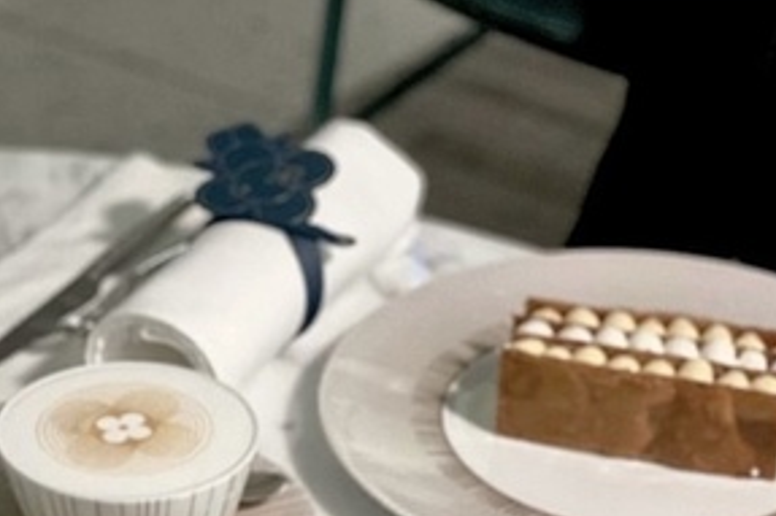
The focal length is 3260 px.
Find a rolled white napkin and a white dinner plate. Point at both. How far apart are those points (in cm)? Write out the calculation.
Rolled white napkin: at (266, 271), depth ≈ 138.5 cm
White dinner plate: at (623, 503), depth ≈ 131.7 cm
Offset in the image plane ≈ 17.7 cm
Depth offset = 138.5 - 131.7 = 6.8 cm
Total distance = √(offset in the image plane² + depth offset²) = √(17.7² + 6.8²) = 19.0 cm
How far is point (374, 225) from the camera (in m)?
1.457
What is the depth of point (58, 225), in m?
1.504
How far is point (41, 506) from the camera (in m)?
1.224
